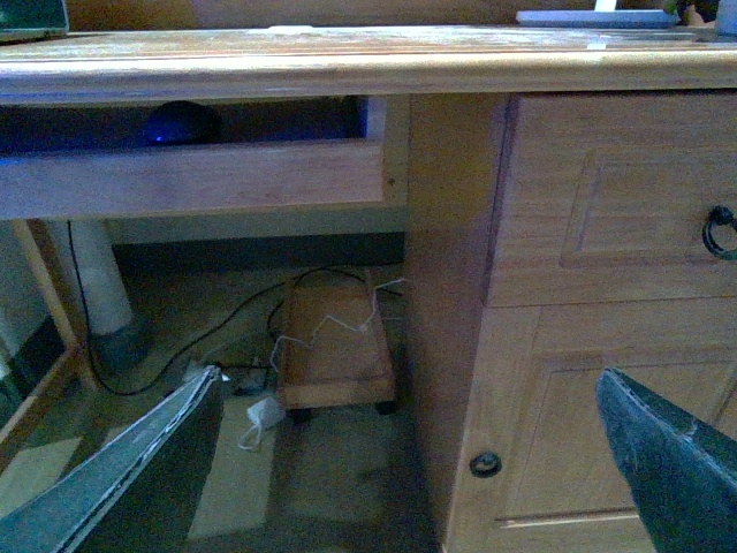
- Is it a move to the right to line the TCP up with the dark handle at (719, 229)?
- Yes.
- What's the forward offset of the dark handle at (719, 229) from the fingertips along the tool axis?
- 30.9 centimeters.
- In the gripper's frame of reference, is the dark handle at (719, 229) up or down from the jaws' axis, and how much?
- 9.7 centimeters down.
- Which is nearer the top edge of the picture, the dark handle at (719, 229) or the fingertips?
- The dark handle at (719, 229).
